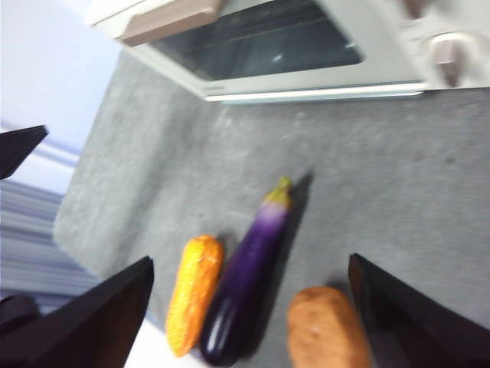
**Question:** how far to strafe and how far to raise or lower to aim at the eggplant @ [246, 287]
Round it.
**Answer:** left 0cm, down 14cm

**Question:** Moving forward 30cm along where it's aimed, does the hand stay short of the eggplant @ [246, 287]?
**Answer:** no

